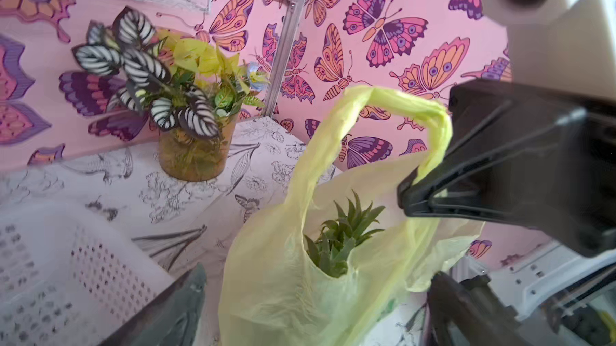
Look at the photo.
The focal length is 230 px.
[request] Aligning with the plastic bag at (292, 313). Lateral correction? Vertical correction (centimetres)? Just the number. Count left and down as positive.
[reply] (1.8, 8.3)
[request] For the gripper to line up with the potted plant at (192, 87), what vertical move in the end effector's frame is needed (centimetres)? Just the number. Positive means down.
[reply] -1.1
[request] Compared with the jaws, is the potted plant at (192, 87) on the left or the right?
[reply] left
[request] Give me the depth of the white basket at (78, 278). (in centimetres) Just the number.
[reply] 30.0
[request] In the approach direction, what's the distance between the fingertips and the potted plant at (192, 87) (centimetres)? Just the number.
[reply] 30.7
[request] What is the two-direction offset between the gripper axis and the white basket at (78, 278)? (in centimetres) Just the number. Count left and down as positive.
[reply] (31.1, 18.4)
